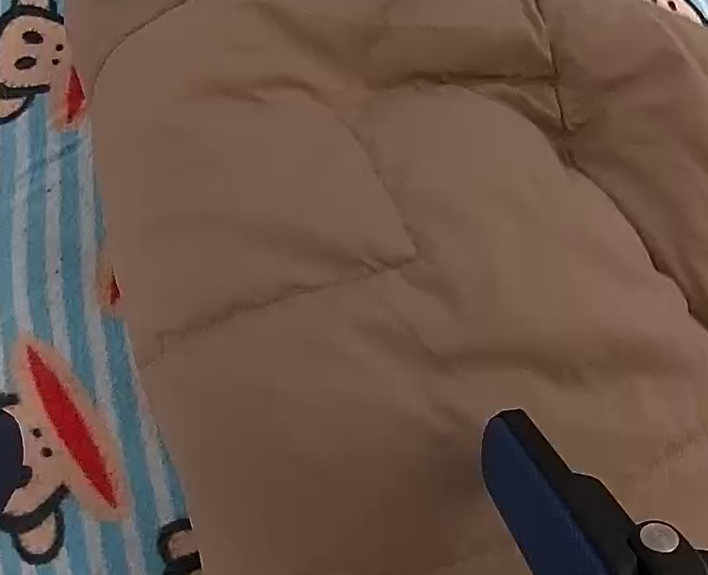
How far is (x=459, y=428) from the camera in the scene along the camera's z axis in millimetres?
141

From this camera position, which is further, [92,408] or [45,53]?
[45,53]

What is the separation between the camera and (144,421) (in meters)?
0.185

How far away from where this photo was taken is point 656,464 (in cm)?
14.7

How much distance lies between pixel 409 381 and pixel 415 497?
0.095 feet

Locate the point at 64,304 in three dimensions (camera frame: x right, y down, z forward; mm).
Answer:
(-105, 7, 191)

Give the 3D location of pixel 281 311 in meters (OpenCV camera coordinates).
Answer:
(-0.018, 0.006, 0.146)

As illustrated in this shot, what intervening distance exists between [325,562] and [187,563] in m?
0.070

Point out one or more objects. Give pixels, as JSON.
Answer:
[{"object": "tan puffer jacket", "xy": [415, 219]}]

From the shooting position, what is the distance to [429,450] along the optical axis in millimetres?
137

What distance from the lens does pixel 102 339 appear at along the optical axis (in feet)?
0.624

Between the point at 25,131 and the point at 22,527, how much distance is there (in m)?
0.161

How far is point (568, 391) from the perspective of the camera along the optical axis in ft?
0.495

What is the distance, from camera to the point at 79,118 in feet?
0.707

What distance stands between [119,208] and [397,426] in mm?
97

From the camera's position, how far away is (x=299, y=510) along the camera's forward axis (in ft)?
0.432

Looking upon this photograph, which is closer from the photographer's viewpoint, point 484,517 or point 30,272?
point 484,517

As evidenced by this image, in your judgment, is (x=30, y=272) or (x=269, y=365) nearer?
(x=269, y=365)
